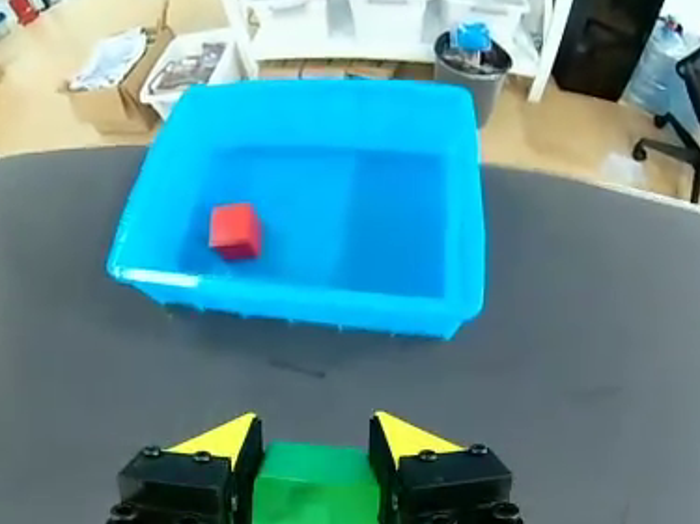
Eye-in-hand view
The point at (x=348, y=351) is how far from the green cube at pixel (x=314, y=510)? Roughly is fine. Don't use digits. seventeen centimetres
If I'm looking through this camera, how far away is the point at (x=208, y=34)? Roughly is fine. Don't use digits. one hundred thirty-seven centimetres
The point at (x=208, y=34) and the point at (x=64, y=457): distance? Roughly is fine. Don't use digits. one hundred sixty-three centimetres
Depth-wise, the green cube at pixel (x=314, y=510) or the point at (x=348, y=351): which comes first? the green cube at pixel (x=314, y=510)
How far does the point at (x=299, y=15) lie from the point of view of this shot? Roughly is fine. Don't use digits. one hundred sixteen centimetres
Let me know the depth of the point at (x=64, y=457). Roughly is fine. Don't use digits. twenty-two centimetres
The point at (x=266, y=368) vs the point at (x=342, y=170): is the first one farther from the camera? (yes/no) no
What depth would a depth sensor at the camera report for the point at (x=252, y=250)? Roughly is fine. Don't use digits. twenty-seven centimetres
